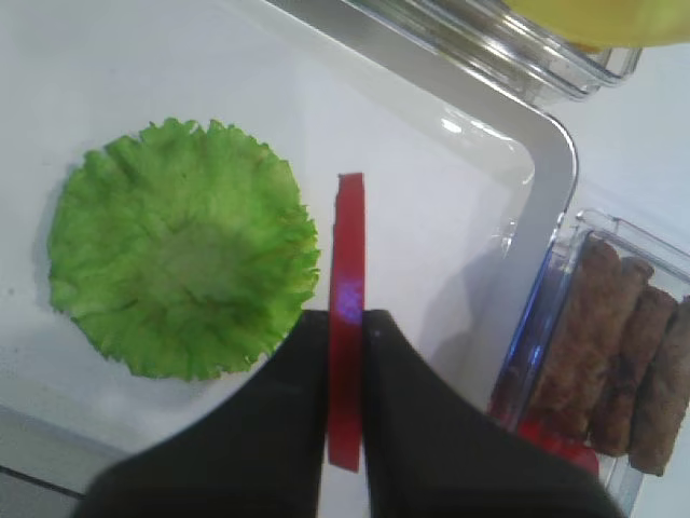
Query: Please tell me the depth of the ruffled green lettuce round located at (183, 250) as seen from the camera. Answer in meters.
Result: 0.235m
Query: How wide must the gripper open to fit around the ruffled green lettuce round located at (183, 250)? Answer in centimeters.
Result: 11.2cm
